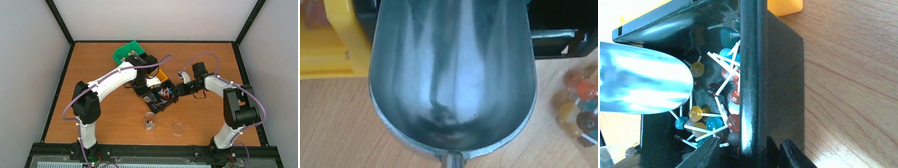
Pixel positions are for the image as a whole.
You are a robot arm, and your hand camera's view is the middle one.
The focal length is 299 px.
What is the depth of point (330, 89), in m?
0.208
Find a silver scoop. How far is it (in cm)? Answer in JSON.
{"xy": [452, 50], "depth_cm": 11.1}
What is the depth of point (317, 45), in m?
0.166
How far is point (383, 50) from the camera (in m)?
0.103
